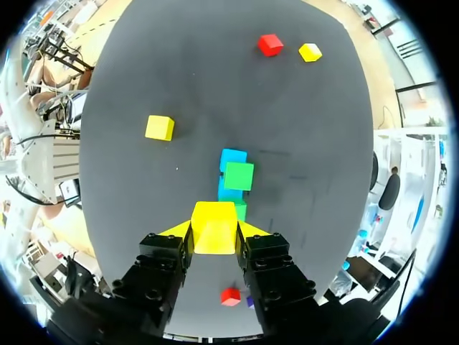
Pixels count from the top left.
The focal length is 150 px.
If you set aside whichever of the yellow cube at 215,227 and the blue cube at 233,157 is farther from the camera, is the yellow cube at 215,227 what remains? Yes
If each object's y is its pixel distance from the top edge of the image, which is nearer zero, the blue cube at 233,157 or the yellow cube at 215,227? The blue cube
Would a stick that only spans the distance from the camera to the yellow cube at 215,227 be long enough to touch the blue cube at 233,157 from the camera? No
